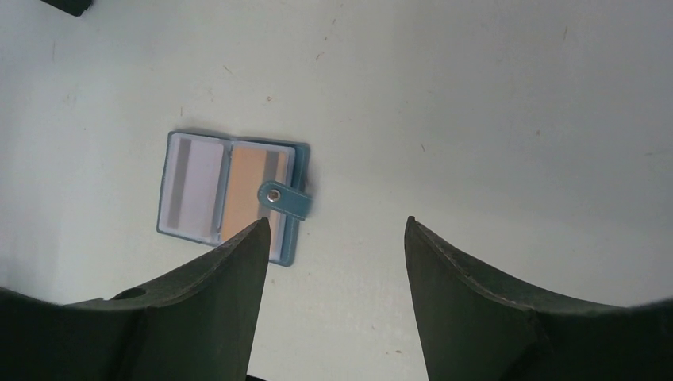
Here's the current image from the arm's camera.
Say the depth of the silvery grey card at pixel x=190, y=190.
From the lens, the silvery grey card at pixel x=190, y=190 is about 12.5 in away.
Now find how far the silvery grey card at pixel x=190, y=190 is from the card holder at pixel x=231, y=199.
A straight line from the card holder at pixel x=231, y=199 to the silvery grey card at pixel x=190, y=190 would be 1.8 in long.
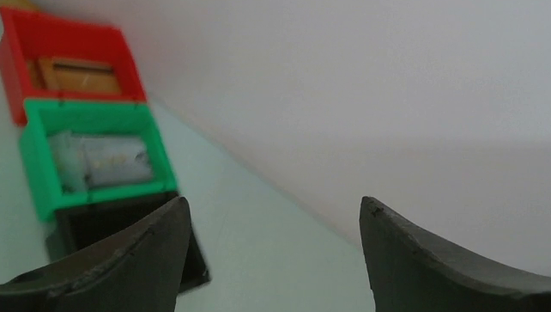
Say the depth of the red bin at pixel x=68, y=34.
From the lens, the red bin at pixel x=68, y=34 is about 18.6 in away.
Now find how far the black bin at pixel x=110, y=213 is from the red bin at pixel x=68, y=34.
A straight line from the red bin at pixel x=68, y=34 to the black bin at pixel x=110, y=213 would be 9.7 in long.
